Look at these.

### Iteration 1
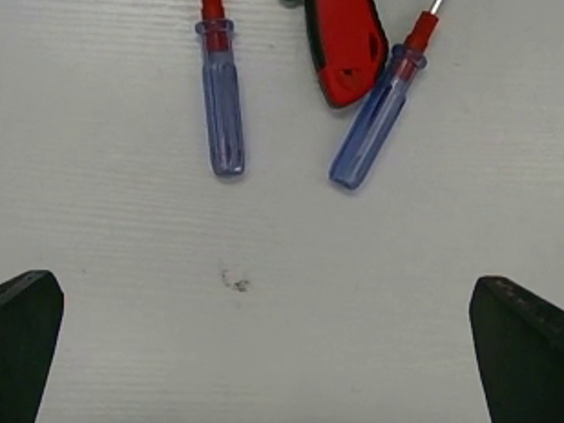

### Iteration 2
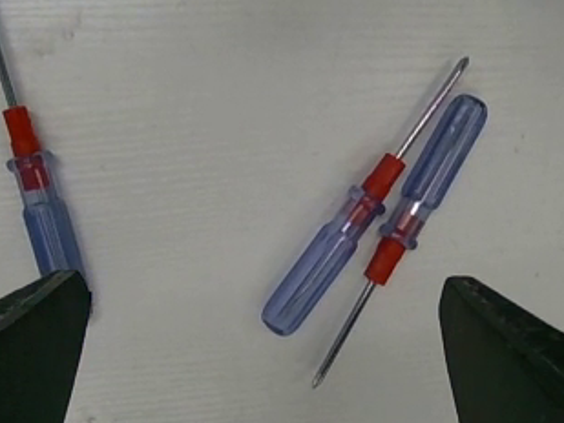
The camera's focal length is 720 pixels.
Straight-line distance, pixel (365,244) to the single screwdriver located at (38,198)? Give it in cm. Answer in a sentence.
The vector from pixel (365,244) to the single screwdriver located at (38,198) has a length of 15.7 cm.
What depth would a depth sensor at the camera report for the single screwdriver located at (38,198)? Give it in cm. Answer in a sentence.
The single screwdriver located at (38,198) is at a depth of 31.9 cm.
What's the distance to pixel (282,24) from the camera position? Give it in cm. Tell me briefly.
Looking through the camera, pixel (282,24) is about 33.9 cm away.
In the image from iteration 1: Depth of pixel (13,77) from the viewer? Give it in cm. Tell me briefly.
The camera is separated from pixel (13,77) by 37.0 cm.
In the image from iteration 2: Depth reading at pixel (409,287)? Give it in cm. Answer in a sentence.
From where the picture was taken, pixel (409,287) is about 36.4 cm away.
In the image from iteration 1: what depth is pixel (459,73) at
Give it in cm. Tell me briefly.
Pixel (459,73) has a depth from the camera of 38.7 cm.
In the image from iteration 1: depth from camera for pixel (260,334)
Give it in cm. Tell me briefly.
Looking through the camera, pixel (260,334) is about 38.7 cm away.
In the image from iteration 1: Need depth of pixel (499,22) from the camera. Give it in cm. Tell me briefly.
Measured from the camera, pixel (499,22) is 38.7 cm away.
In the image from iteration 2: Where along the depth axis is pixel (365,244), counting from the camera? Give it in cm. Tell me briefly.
From the lens, pixel (365,244) is about 35.8 cm away.
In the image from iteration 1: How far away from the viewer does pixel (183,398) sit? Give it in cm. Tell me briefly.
The camera depth at pixel (183,398) is 38.5 cm.
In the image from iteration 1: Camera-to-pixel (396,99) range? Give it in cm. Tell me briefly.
The camera sees pixel (396,99) at a depth of 37.5 cm.
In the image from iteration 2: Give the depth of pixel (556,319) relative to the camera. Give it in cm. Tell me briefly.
Pixel (556,319) sits 38.0 cm from the camera.
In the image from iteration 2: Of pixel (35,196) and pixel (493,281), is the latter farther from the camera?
Yes
